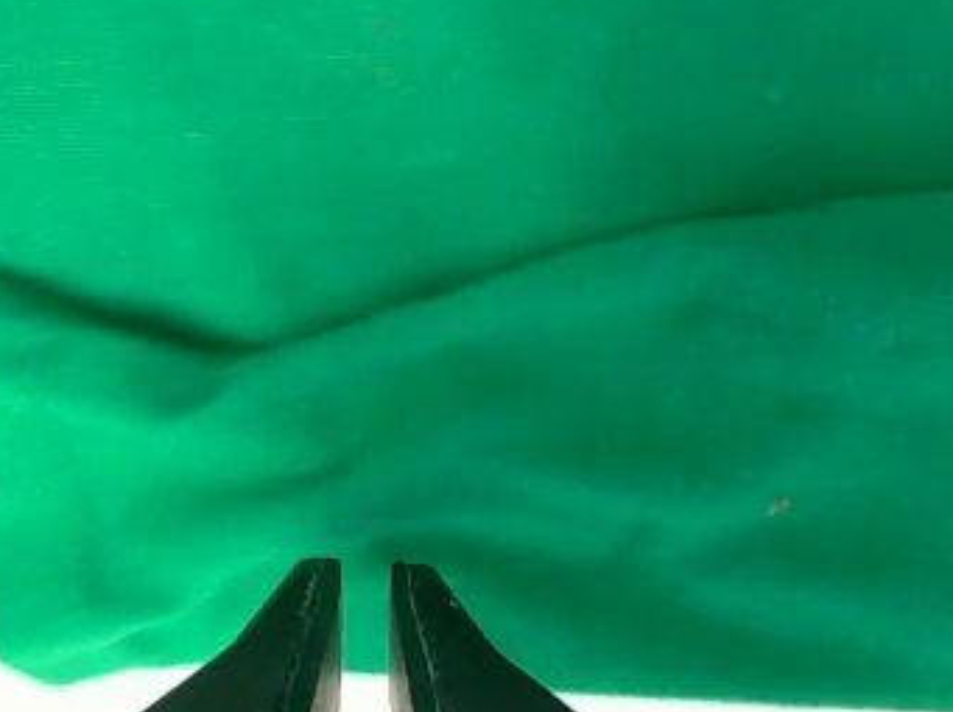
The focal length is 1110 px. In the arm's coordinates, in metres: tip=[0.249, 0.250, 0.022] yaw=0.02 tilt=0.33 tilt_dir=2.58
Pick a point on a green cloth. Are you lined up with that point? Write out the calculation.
Green cloth: pixel (680, 199)
Spot straight below the gripper: (367, 565)
Gap right in the picture ≈ 0.033 m
Gap up in the picture ≈ 0.052 m
Picture right, in the arm's axes = (cos(yaw), sin(yaw)) = (cos(0.02), sin(0.02)) = (1.000, 0.020)
Picture up, in the arm's axes = (-sin(yaw), cos(yaw)) = (-0.020, 1.000)
Move = gap right * picture right + gap up * picture up = 0.033 * (1.000, 0.020) + 0.052 * (-0.020, 1.000) = (0.032, 0.053) m
Goal = tip + move = (0.249, 0.250) + (0.032, 0.053) = (0.281, 0.303) m
Length of the move = sqrt(0.032^2 + 0.053^2) = 0.062 m
Lined up (within 0.02 m)? 0.062 >= 0.02, so no
